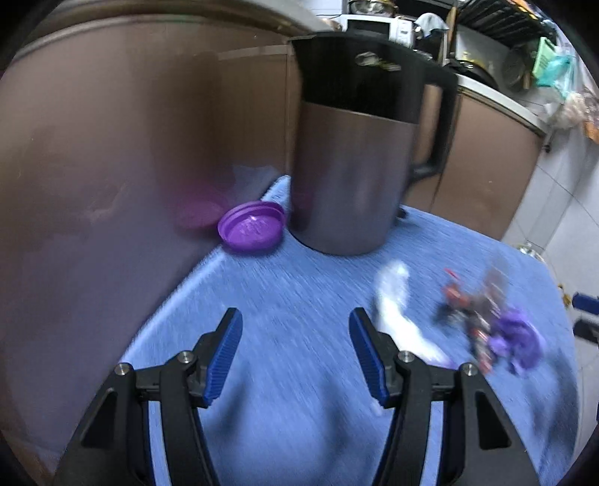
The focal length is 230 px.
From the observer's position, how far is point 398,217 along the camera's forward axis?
29.9 centimetres

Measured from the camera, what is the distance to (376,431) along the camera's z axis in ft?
0.405

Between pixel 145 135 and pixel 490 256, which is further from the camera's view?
pixel 490 256

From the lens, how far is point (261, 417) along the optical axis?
133mm

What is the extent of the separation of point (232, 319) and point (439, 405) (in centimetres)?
18.1

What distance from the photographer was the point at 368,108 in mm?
161

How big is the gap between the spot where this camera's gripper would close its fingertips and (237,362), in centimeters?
8.0

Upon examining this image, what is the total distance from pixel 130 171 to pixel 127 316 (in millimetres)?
126

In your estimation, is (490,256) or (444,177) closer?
(490,256)

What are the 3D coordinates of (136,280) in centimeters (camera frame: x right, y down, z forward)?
(-14.1, 2.6, 16.5)

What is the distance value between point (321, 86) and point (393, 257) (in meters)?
0.205

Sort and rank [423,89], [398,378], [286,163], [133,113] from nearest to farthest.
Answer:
[398,378] → [133,113] → [423,89] → [286,163]

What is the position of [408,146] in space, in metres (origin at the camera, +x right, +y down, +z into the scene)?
(0.114, -0.107, 0.196)

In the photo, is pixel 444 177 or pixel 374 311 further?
pixel 444 177

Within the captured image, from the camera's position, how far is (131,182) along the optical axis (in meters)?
0.136

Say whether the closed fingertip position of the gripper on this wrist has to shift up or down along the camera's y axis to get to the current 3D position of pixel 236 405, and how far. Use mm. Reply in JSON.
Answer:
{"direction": "down", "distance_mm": 79}

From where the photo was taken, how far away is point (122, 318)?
0.155 metres

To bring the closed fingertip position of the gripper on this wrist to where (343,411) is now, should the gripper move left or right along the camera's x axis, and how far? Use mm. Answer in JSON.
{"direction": "right", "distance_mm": 35}

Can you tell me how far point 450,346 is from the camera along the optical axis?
17.2 centimetres

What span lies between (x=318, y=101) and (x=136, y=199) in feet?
0.578

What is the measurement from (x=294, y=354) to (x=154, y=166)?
0.632 ft

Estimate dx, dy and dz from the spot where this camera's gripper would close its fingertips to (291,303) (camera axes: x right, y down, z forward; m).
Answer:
(-0.005, 0.014, 0.080)

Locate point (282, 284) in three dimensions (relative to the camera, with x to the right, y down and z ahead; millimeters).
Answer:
(-14, 33, 226)

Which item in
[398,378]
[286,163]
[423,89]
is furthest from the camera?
[286,163]

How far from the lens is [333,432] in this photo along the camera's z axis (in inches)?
4.94

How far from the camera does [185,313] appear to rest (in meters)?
0.194

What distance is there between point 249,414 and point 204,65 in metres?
0.298
